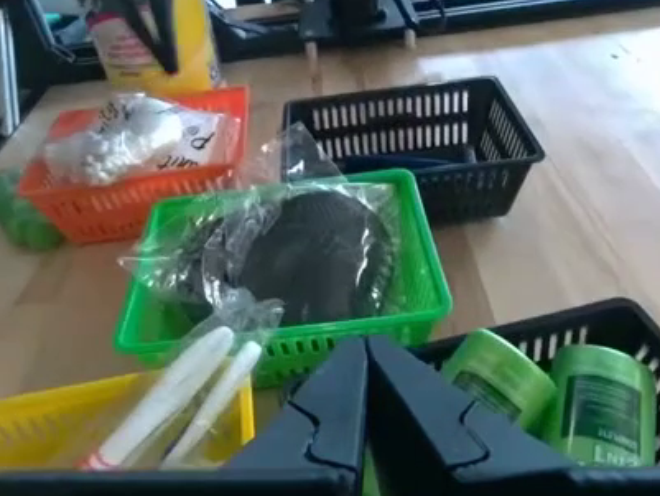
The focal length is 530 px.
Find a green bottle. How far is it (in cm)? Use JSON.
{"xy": [599, 429], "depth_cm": 18.5}
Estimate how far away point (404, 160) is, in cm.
37.5
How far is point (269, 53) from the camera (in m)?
0.596
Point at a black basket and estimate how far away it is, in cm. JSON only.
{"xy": [453, 121], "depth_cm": 39.8}
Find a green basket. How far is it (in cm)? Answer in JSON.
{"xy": [153, 327], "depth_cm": 26.6}
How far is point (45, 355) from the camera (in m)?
0.315
